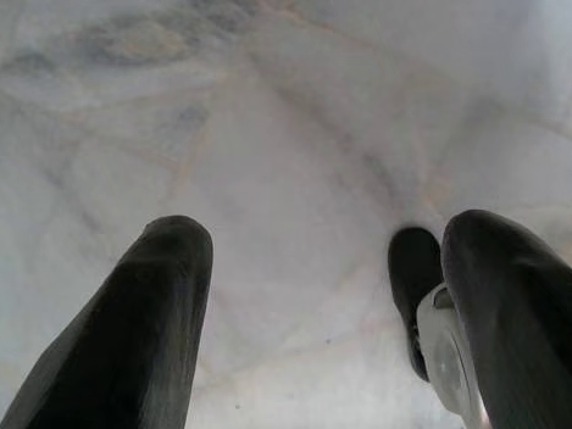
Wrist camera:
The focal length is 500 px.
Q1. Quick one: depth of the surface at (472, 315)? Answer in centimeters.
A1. 8.6 cm.

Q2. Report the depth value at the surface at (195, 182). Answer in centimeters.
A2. 67.9 cm.

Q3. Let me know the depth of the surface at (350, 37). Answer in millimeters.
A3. 647 mm.

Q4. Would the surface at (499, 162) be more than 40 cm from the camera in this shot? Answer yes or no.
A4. Yes.

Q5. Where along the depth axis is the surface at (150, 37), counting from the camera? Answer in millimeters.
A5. 684 mm.

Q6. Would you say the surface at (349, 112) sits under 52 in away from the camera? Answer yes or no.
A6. Yes.

